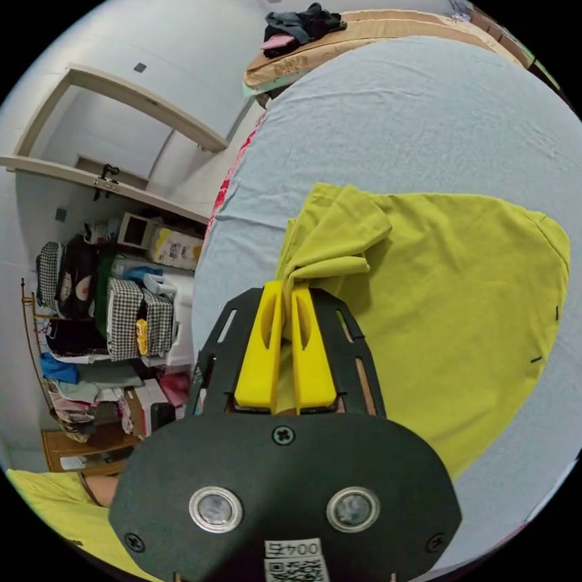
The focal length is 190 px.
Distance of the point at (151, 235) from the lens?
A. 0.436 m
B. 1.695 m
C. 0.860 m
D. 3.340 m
B
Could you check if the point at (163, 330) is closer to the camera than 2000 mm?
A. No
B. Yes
B
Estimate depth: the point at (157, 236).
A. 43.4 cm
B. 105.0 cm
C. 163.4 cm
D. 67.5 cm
C
